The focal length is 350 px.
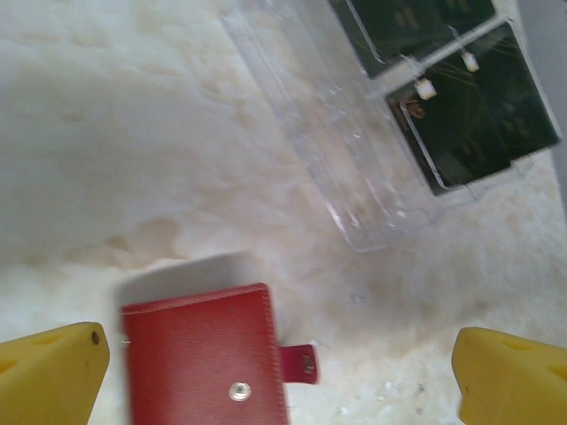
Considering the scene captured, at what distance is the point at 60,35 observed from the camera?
185mm

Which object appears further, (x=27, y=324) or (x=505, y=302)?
(x=505, y=302)

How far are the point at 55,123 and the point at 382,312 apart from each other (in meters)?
0.256

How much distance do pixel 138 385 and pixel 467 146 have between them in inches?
9.69

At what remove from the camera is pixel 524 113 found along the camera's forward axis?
0.730ft

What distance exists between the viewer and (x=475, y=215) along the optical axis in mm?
375

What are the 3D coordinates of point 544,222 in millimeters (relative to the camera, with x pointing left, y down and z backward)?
(-361, 10, -466)

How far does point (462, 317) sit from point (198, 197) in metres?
0.281

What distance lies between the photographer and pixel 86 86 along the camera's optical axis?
188mm

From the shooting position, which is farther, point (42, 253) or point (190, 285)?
point (190, 285)

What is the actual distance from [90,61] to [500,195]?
43.6 cm

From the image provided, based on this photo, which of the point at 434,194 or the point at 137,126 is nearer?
the point at 137,126

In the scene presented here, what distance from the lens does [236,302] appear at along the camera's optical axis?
0.185m

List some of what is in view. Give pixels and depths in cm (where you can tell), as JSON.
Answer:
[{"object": "clear tray", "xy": [345, 159]}, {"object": "black cards", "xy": [469, 124], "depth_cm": 23.4}]

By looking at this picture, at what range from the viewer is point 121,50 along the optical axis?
7.93 inches

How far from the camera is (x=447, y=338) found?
318 millimetres

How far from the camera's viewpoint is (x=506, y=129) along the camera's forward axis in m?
0.228

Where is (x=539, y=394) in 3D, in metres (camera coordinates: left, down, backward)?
(-0.050, 0.034, -0.065)
